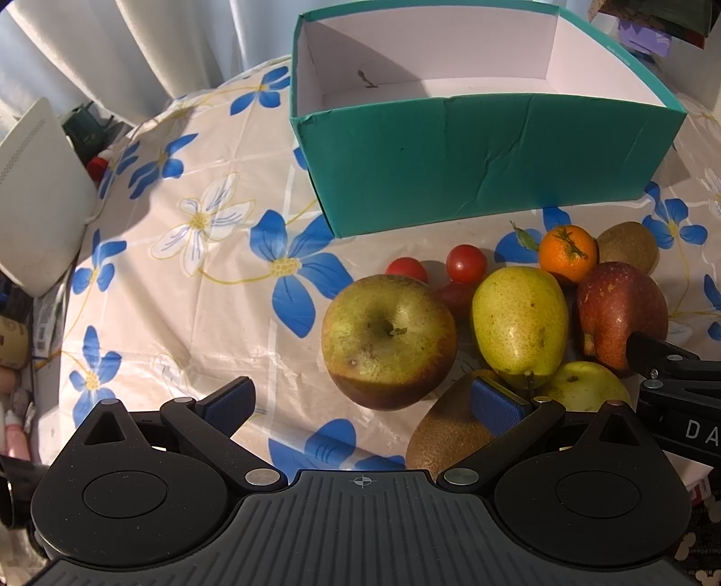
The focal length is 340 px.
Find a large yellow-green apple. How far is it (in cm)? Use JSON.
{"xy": [389, 342], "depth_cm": 15.2}
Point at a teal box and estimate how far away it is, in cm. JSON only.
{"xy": [426, 112], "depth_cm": 14.7}
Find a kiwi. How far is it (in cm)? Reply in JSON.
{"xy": [629, 243], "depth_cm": 17.2}
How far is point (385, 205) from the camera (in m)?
0.214
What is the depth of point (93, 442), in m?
0.064
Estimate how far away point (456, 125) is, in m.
0.154
